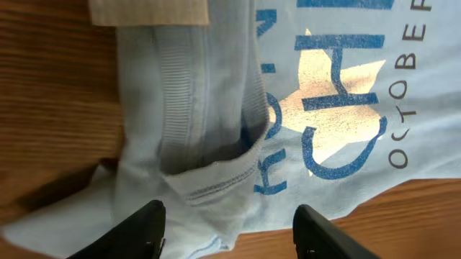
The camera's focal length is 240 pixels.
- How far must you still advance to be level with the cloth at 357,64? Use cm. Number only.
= 7.1
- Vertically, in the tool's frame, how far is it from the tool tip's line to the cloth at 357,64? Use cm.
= 4.7 up
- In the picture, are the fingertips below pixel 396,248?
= no
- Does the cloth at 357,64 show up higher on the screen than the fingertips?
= yes
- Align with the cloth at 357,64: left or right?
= right
